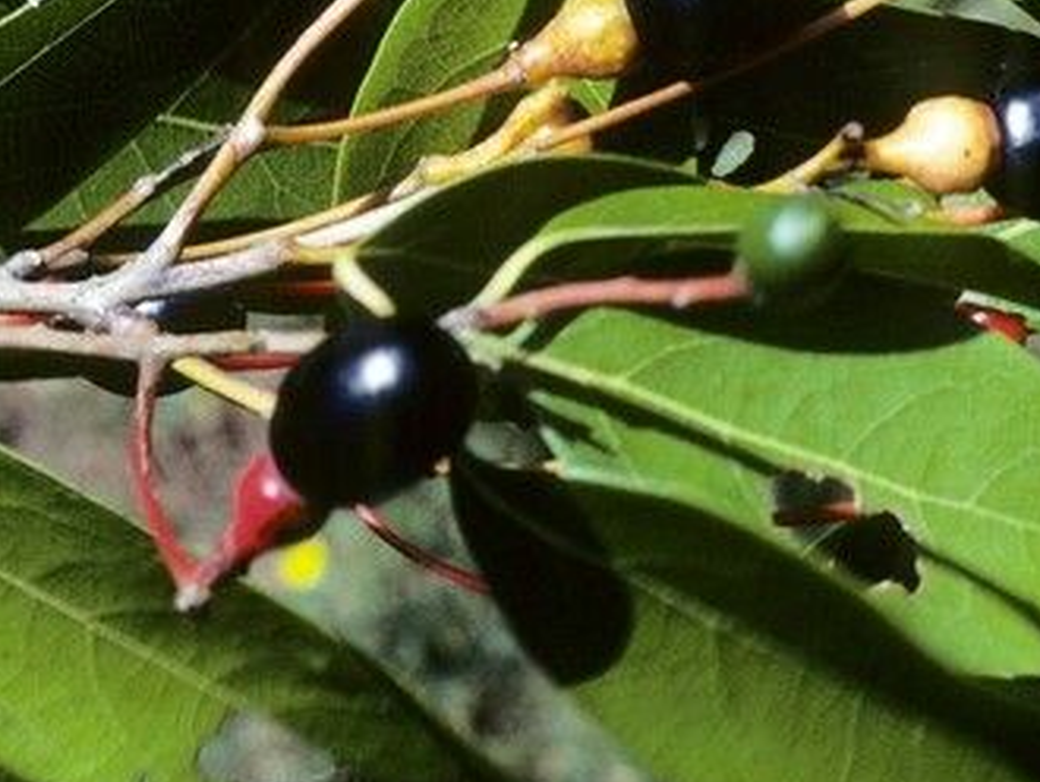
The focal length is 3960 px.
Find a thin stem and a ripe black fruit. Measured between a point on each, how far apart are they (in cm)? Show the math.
Thin stem: pixel (606, 297), depth ~ 23.6 cm
Ripe black fruit: pixel (370, 411), depth ~ 23.0 cm
Offset across the image ~ 1.5 cm
Depth offset = 23.6 - 23.0 = 0.6 cm
Straight-line distance = sqrt(offset across the image**2 + depth offset**2) = sqrt(1.5**2 + 0.6**2) = 1.6 cm
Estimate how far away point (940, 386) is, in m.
0.242
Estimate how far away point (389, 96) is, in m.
0.269
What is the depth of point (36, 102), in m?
0.259
